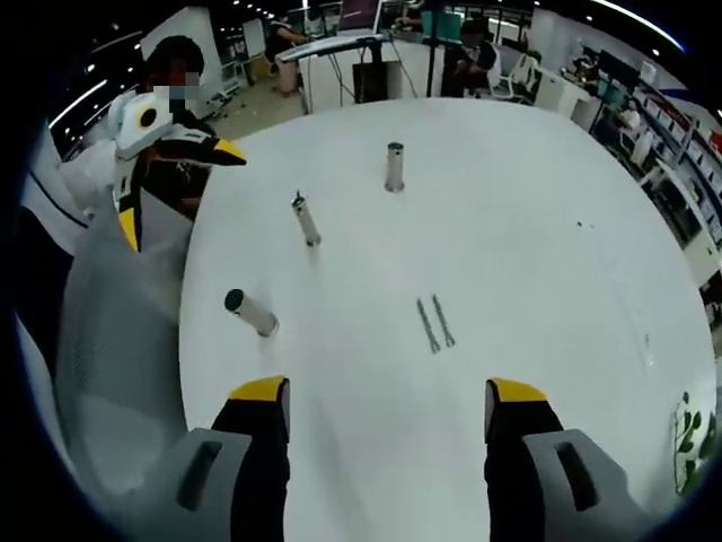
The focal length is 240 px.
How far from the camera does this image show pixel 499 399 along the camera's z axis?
0.079 m

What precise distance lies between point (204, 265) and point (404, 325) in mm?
261

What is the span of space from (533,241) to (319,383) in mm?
290

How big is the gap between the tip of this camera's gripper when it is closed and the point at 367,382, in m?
0.070

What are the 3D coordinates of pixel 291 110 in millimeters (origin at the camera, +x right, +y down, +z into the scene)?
(-1006, -2012, 2248)

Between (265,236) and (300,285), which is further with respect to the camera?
(265,236)

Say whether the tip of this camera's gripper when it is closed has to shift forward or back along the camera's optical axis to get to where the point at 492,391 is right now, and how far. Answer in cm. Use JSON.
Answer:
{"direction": "back", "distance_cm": 4.0}

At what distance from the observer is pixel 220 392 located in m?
0.182

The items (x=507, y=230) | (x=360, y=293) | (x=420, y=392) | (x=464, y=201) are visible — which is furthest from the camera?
(x=464, y=201)

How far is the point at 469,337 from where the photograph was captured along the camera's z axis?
203mm

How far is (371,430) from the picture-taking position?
168mm

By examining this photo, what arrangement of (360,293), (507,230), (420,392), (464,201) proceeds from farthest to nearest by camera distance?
(464,201) → (507,230) → (360,293) → (420,392)

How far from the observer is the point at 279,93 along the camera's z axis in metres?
2.770

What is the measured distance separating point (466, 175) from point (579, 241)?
0.653 feet

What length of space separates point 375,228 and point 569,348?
0.259 m

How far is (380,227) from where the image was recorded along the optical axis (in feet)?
0.881

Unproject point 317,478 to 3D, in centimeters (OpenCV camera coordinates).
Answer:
(-4.9, 17.1, 14.6)

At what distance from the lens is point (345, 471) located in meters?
0.150

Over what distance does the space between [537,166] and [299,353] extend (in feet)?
1.579

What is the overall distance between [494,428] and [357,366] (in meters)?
0.142

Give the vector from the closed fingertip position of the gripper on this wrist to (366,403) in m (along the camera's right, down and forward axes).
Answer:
(-0.011, 0.043, 0.054)

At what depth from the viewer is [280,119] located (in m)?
2.130

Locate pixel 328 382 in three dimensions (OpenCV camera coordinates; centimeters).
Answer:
(-4.0, 9.0, 18.9)

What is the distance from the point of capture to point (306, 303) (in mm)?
227

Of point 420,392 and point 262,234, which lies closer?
point 420,392

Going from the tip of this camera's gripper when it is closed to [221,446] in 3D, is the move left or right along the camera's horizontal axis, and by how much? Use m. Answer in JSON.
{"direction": "left", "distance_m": 0.049}
